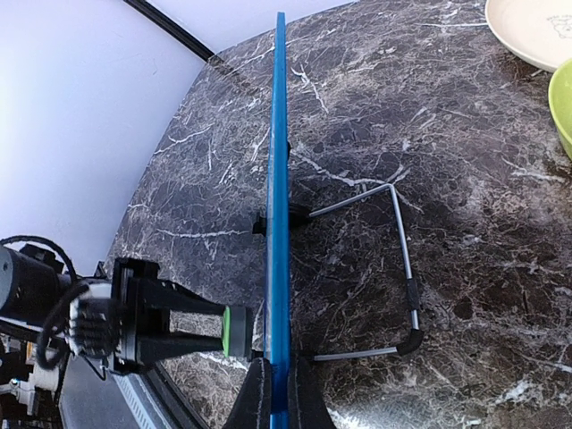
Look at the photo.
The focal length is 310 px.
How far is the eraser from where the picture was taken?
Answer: Around 207mm.
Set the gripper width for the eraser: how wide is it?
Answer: Around 21mm.
